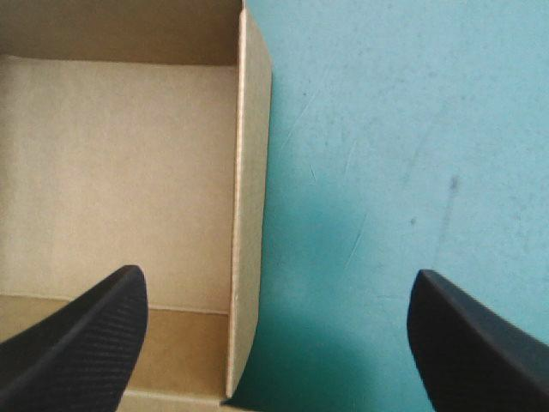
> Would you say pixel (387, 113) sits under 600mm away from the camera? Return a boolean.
True
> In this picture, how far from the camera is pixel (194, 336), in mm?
About 264mm.
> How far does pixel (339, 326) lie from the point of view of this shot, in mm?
About 291mm.
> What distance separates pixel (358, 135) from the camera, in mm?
About 291mm.
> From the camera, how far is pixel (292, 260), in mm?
About 294mm.
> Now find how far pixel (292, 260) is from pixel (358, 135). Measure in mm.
About 98mm.
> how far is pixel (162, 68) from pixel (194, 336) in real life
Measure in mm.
About 183mm.
